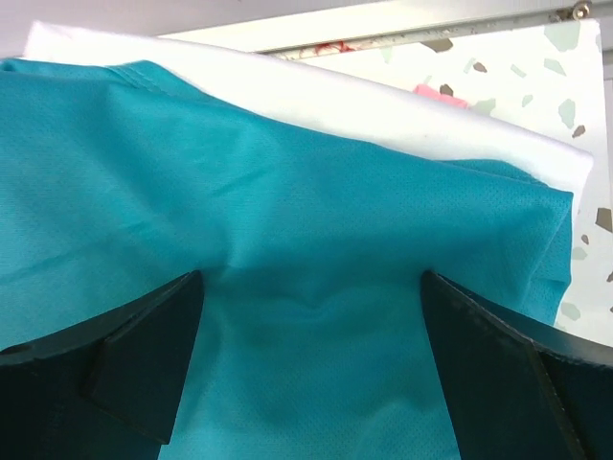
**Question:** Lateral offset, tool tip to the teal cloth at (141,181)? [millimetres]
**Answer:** Left: 63 millimetres.

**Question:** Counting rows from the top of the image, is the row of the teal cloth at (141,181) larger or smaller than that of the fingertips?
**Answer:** Smaller.

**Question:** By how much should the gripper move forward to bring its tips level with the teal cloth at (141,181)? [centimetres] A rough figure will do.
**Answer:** 2 centimetres.

